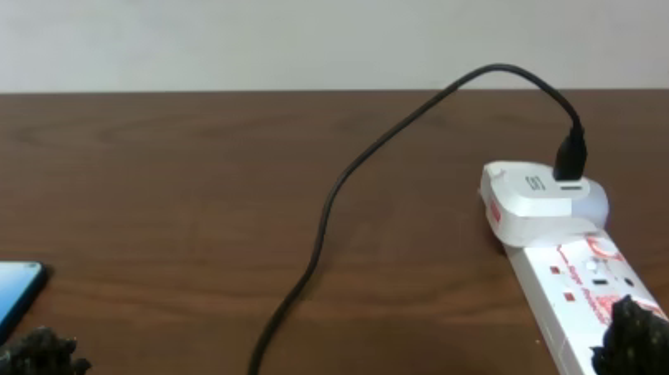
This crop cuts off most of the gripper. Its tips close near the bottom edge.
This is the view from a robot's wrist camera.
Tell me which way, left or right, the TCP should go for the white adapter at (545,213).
right
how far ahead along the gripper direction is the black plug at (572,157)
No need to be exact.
about 23 centimetres
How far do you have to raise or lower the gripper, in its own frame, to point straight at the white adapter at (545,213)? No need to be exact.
down: 8 centimetres
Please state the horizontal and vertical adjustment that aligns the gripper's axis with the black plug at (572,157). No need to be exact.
right: 16 centimetres / down: 6 centimetres
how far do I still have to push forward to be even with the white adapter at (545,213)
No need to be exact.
about 21 centimetres
